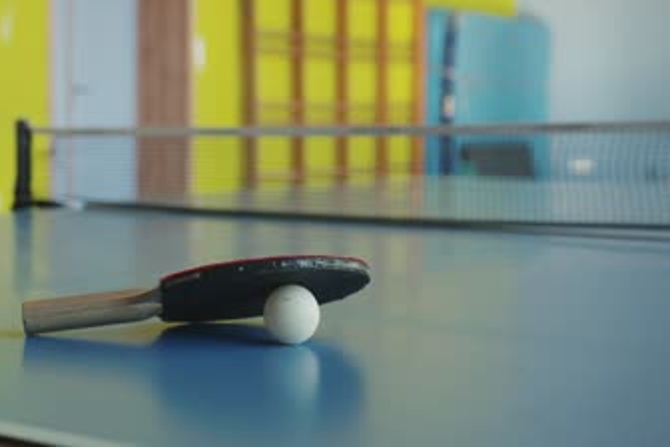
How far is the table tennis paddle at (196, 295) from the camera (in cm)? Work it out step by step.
Opposite edges: (21, 314), (370, 275)
Actual size ≈ 34.3 cm
Size in the image = √((370 - 21)² + (314 - 275)²) = 351 px
Focal length ≈ 1150 px
Distance = focal length · actual size / size in the image = 1150 · 34.3 / 351 = 112.4 cm
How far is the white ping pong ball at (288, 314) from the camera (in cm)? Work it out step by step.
Opposite edges: (291, 284), (291, 344)
Actual size ≈ 5.7 cm
Size in the image = 344 - 284 = 60 px
Distance = focal length · actual size / size in the image = 1150 · 5.7 / 60 = 109.2 cm
